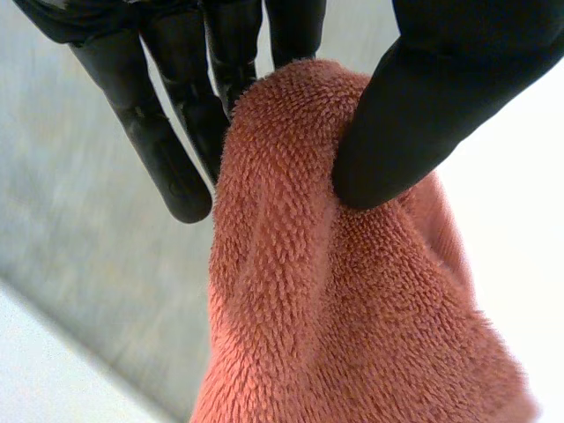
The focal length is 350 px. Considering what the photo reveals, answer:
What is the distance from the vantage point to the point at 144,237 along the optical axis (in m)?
0.470

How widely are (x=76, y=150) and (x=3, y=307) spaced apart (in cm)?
20.6

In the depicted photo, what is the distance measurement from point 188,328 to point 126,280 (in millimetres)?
108

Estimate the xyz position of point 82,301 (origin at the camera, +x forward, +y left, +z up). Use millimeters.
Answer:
(460, 269, -117)

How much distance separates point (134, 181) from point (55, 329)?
21.6 cm

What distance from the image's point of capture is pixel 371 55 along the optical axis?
517 millimetres

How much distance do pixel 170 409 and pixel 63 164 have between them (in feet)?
1.202

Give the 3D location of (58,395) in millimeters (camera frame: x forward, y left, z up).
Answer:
(360, 235, -190)

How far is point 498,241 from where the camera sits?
1.239ft

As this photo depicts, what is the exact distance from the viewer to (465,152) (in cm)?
47.1

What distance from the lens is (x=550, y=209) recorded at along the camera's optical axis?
377 mm

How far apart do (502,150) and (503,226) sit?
90 millimetres

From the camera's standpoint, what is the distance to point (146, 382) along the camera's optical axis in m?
0.480

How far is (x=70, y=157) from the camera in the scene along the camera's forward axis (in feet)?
1.473

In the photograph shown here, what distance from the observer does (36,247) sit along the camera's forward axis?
0.447 metres

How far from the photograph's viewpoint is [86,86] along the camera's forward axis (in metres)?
0.448

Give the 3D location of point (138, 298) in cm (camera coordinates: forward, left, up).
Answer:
(47.3, 19.8, -11.5)

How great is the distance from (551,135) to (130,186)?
0.499 m
